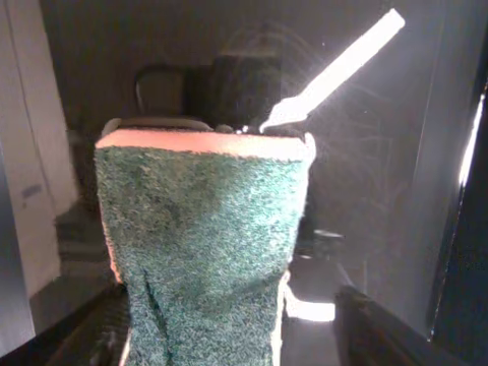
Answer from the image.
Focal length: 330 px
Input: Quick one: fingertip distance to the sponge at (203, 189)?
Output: Approximately 3.7cm
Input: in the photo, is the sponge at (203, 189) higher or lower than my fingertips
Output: Higher
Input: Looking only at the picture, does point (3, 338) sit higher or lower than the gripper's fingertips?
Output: Lower
